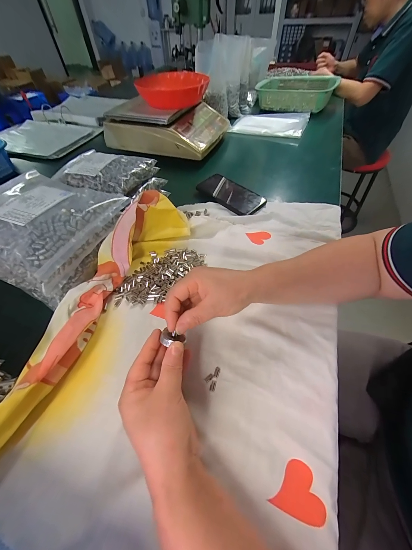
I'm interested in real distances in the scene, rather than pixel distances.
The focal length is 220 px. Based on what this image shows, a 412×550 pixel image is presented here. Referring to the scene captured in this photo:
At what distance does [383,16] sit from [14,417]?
1.53 metres

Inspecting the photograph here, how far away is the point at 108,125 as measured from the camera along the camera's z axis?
2.047ft

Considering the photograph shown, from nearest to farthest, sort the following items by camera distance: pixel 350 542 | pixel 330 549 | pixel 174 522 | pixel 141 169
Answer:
pixel 174 522, pixel 330 549, pixel 350 542, pixel 141 169

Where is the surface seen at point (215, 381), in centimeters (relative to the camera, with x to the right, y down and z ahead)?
(1.2, 13.0, 26.6)

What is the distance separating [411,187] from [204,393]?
185.5cm

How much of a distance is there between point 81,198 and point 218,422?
37.5 cm

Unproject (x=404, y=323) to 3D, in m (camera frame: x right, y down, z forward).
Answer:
(0.424, 0.104, 0.465)

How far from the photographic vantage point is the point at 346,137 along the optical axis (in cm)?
111.7

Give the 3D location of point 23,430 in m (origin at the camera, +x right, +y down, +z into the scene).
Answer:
(-0.203, 0.173, 0.241)

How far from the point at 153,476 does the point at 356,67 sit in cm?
163.3

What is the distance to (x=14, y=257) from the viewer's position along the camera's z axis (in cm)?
28.6

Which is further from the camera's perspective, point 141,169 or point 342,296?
point 141,169

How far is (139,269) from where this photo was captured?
385 mm

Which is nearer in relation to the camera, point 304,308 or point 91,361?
point 91,361

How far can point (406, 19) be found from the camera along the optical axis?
736 mm

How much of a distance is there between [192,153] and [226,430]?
620 mm

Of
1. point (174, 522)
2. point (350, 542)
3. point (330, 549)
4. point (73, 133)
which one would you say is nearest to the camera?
point (174, 522)

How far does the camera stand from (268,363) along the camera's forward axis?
10.90 inches

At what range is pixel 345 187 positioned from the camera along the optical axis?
1472 millimetres

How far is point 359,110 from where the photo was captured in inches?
37.26

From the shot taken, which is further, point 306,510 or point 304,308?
point 304,308

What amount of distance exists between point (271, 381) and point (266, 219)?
0.31 m

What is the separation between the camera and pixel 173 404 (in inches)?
7.68
